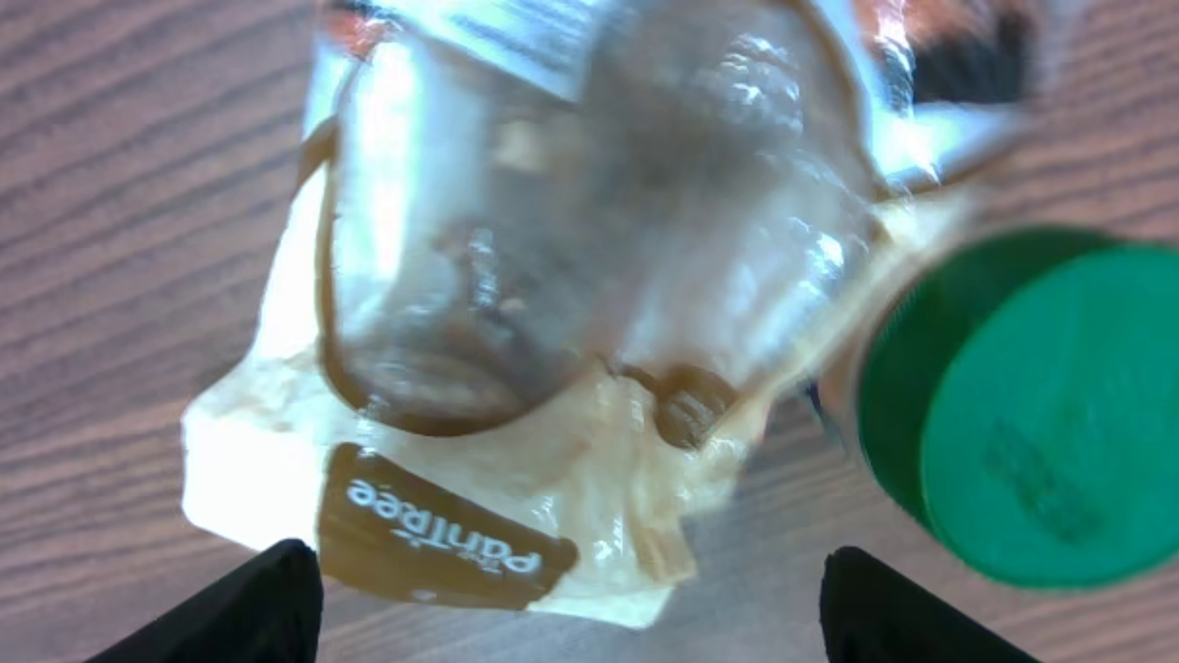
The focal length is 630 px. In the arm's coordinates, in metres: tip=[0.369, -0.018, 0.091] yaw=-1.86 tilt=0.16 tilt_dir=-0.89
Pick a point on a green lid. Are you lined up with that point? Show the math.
Green lid: at (1038, 384)
Where the gripper would land: (559, 374)
Gap right in the picture ≈ 0.078 m
Gap up in the picture ≈ 0.024 m
Picture right, in the arm's axes = (cos(yaw), sin(yaw)) = (cos(-1.86), sin(-1.86)) = (-0.285, -0.958)
Picture up, in the arm's axes = (-sin(yaw), cos(yaw)) = (0.958, -0.285)
Move = gap right × picture right + gap up × picture up = 0.078 × (-0.285, -0.958) + 0.024 × (0.958, -0.285) = (0.001, -0.082) m
Goal = tip + move = (0.369, -0.018) + (0.001, -0.082) = (0.370, -0.100) m
Length of the move = √(0.001² + (-0.082)²) = 0.082 m
Lined up (within 0.02 m)? 0.082 ≥ 0.02, so no
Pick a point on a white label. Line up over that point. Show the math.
White label: at (534, 37)
Where the gripper would land: (559, 374)
Gap right in the picture ≈ -0.006 m
Gap up in the picture ≈ 0.089 m
Picture right, in the arm's axes = (cos(yaw), sin(yaw)) = (cos(-1.86), sin(-1.86)) = (-0.285, -0.958)
Picture up, in the arm's axes = (-sin(yaw), cos(yaw)) = (0.958, -0.285)
Move = gap right × picture right + gap up × picture up = -0.006 × (-0.285, -0.958) + 0.089 × (0.958, -0.285) = (0.087, -0.020) m
Goal = tip + move = (0.369, -0.018) + (0.087, -0.020) = (0.456, -0.038) m
Length of the move = √(0.087² + (-0.020)²) = 0.089 m
Lined up before moving (within 0.02 m)? 0.089 ≥ 0.02, so no
